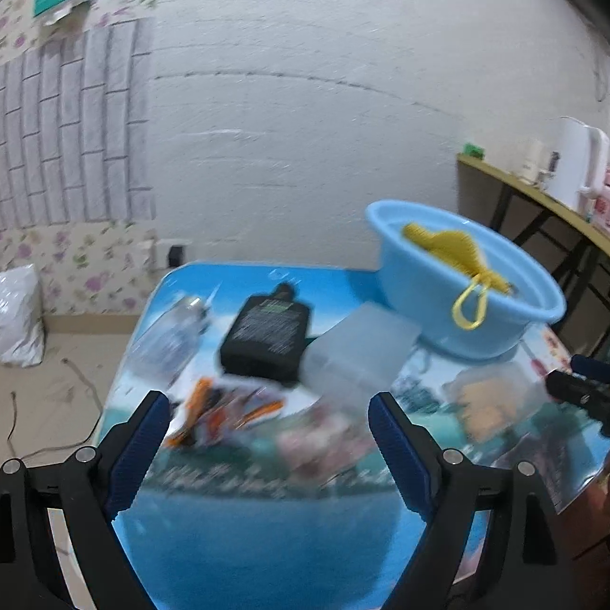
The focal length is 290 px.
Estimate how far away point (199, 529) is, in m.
0.128
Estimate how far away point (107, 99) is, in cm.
49.8
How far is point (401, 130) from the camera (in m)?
0.617
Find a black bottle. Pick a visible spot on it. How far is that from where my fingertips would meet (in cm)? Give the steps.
Where the fingertips would meet: pixel (267, 392), depth ≈ 13.1 cm
Black bottle: pixel (265, 342), depth ≈ 20.6 cm
Ahead = object depth − fingertip depth = 20.6 − 13.1 = 7.5 cm
Right of the fingertips ≈ -0.2 cm
Down from the fingertips ≈ -1.6 cm
Total distance = √(ahead² + right² + down²) = √(7.5² + (-0.2)² + (-1.6)²) = 7.7 cm
